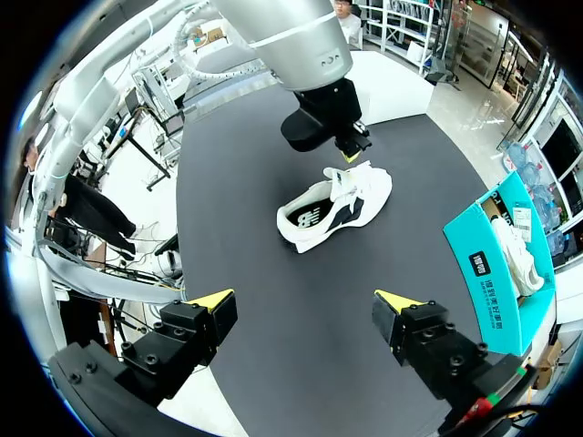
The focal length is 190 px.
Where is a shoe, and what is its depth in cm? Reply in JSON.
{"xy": [344, 200], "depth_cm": 35.8}
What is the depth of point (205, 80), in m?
0.942
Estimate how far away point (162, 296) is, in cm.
71.4
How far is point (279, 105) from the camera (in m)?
0.648
